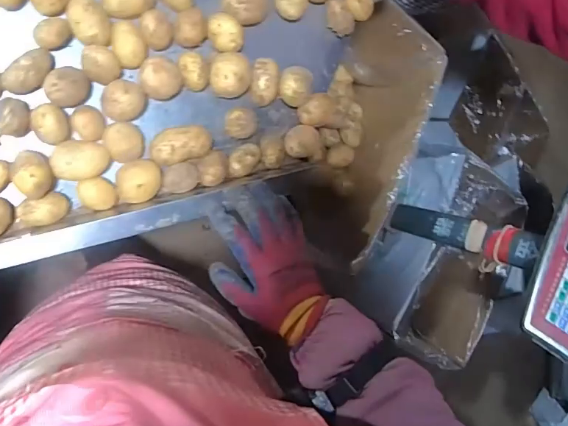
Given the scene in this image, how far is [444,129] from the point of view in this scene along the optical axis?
126.4 centimetres

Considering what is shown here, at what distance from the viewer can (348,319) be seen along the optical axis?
0.434 metres

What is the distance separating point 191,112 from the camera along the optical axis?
489mm

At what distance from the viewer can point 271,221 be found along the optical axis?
47.0 cm

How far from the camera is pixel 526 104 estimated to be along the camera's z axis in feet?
4.968

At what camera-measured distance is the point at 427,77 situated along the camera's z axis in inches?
29.17

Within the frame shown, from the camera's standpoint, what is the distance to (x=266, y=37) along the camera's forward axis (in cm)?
54.0

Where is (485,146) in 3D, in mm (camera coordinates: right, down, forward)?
(729, -223, 1477)

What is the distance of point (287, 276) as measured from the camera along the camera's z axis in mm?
478

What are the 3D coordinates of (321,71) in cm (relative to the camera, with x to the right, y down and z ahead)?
(5.9, -18.4, 58.8)

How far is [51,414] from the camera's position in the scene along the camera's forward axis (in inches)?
7.15
